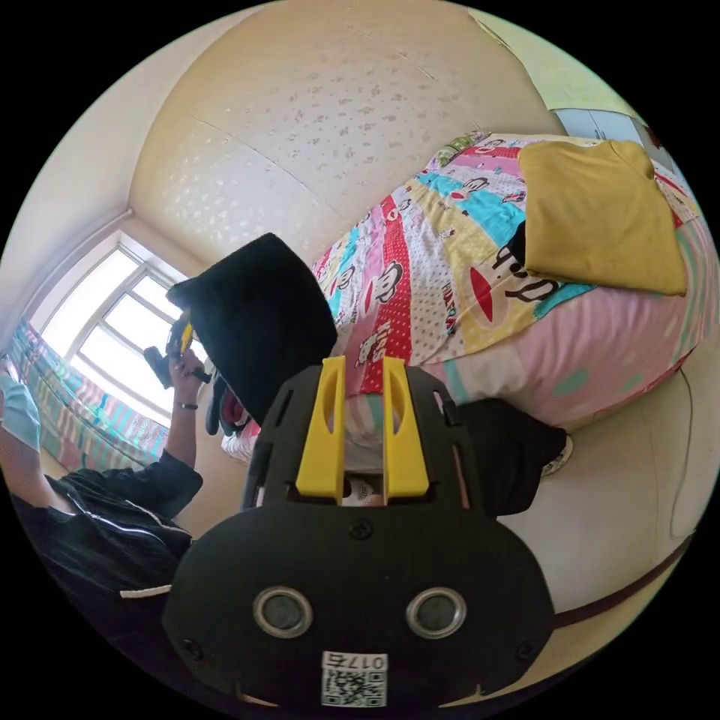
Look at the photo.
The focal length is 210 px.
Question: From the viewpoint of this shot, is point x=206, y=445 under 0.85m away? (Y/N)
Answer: N.

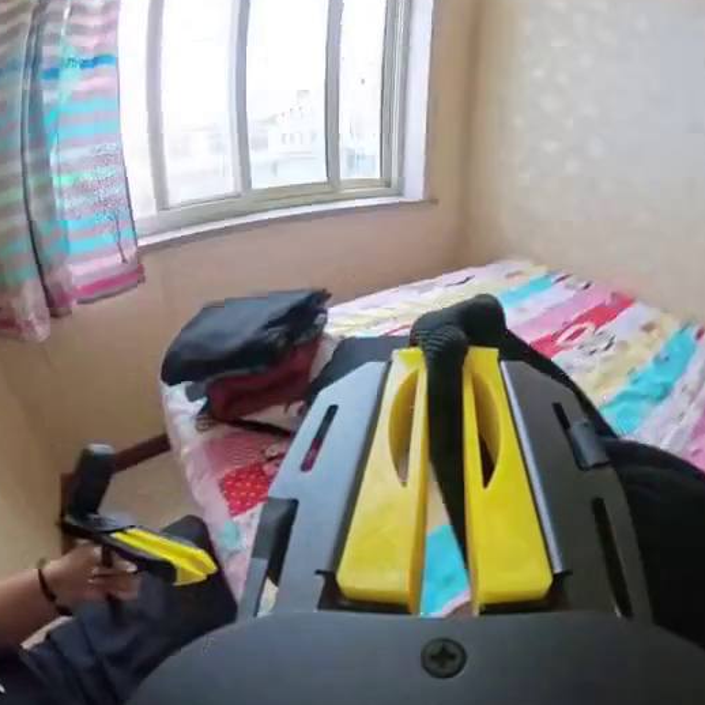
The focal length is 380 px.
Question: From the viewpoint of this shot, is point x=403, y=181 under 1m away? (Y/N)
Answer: N.

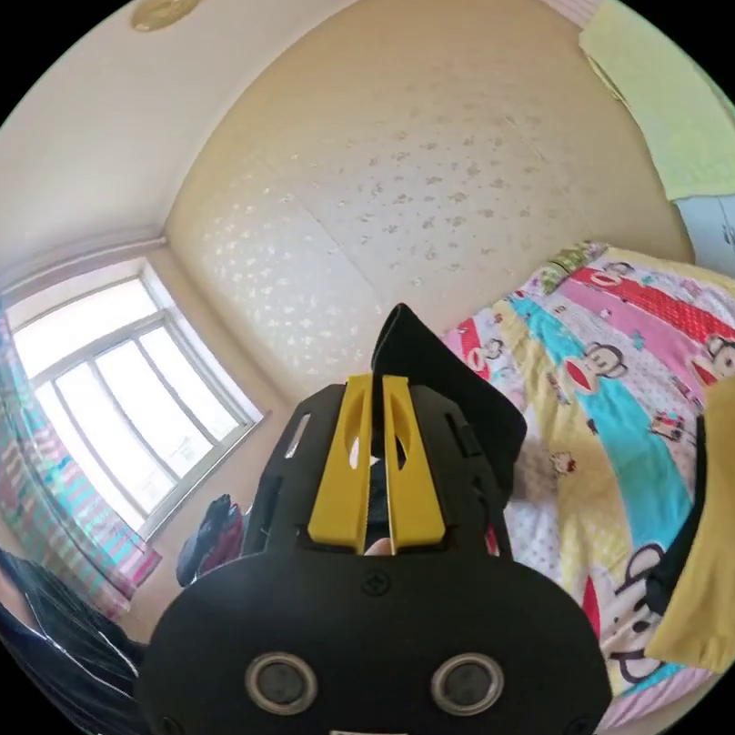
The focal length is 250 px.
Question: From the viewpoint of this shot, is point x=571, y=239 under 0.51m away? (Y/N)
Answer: N.

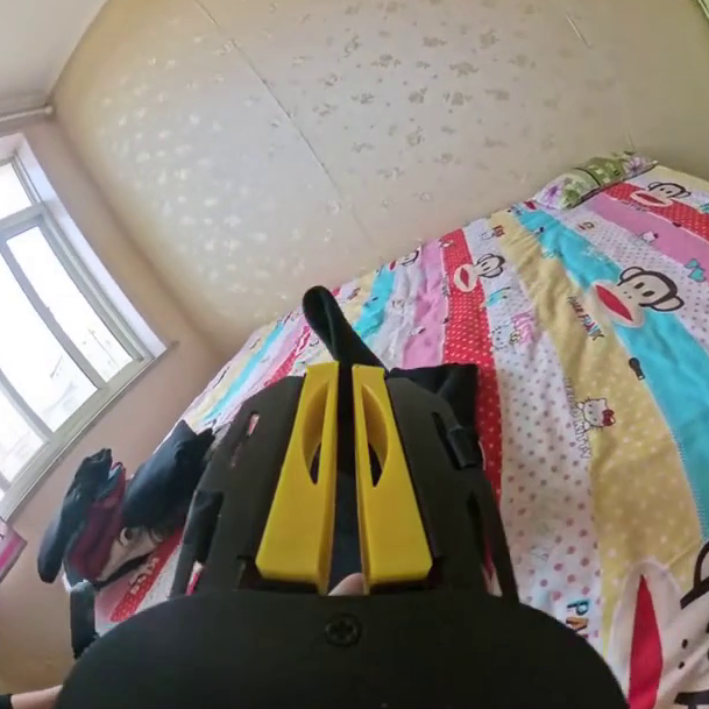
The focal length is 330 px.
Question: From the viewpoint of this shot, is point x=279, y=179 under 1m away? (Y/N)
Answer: N.

